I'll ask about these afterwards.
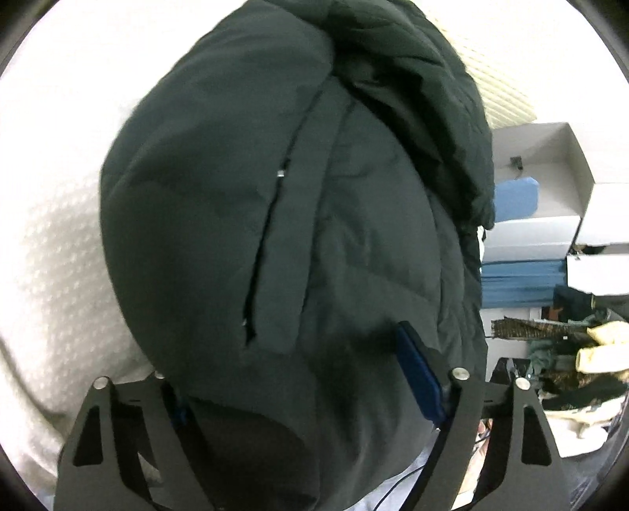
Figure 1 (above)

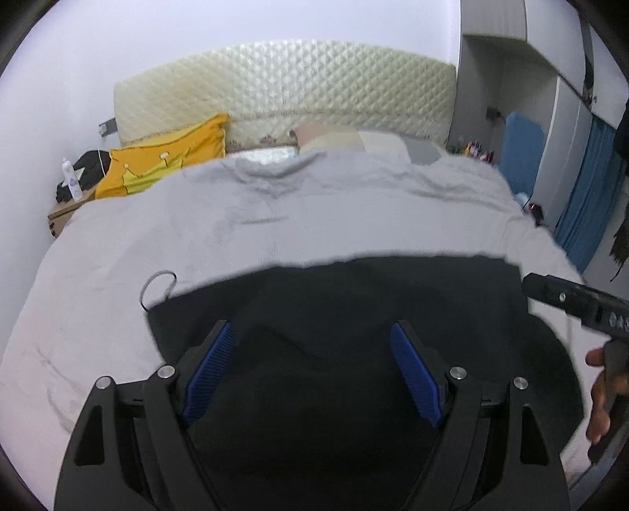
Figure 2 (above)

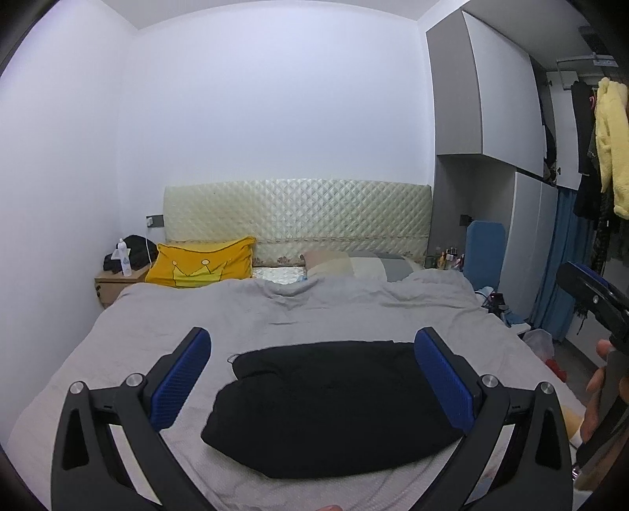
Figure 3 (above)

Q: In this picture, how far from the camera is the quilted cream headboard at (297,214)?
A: It's 53.8 inches away.
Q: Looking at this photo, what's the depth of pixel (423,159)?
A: Depth: 55.7 inches.
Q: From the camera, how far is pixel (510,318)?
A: About 39.0 inches from the camera.
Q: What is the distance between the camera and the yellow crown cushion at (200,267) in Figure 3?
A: It's about 45.6 inches away.
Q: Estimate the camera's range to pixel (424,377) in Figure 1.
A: Roughly 3.0 inches.
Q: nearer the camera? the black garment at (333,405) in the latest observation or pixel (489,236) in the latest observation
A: The black garment at (333,405) in the latest observation is closer.
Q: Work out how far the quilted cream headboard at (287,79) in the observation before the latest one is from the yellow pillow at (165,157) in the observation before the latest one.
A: My estimate is 23.2 inches.
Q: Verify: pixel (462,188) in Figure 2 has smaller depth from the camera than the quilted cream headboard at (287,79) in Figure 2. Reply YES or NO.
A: YES
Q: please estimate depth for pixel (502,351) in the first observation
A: 52.2 inches or so.
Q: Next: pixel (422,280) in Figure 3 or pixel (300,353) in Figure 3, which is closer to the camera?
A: Pixel (300,353) in Figure 3, by the look of it.
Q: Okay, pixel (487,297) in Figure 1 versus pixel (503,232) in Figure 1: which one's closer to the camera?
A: Pixel (503,232) in Figure 1 is nearer.
